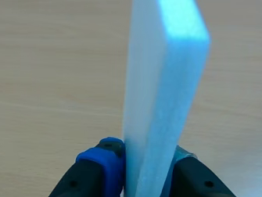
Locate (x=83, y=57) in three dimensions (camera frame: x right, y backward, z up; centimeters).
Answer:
(-4.4, -28.8, 3.7)

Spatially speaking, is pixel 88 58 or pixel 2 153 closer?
pixel 2 153

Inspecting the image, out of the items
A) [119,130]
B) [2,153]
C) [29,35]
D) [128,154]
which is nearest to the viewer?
[128,154]

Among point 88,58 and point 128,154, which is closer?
point 128,154

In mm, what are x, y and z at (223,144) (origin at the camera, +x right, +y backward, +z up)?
(67, -227, -34)

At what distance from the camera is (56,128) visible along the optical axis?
8.88 inches

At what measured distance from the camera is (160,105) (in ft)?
0.222

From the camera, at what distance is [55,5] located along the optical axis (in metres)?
0.349

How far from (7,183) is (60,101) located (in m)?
0.080

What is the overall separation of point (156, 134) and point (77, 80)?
0.657 feet

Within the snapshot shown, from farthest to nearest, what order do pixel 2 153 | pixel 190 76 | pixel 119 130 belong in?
pixel 119 130 > pixel 2 153 > pixel 190 76

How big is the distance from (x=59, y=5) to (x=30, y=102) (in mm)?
150

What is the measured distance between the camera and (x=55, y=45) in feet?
0.979

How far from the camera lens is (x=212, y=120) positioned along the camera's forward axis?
0.800 ft

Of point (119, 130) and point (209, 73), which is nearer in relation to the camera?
point (119, 130)

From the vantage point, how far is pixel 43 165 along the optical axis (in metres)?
0.202

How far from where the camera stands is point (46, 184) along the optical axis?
0.191 m

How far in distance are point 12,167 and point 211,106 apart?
160mm

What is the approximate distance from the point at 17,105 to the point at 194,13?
8.04 inches

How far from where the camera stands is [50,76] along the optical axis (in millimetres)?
266

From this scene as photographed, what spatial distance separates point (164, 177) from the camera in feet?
0.281

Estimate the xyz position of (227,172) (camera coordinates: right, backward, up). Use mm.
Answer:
(65, -210, -51)

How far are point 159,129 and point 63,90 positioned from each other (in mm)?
194
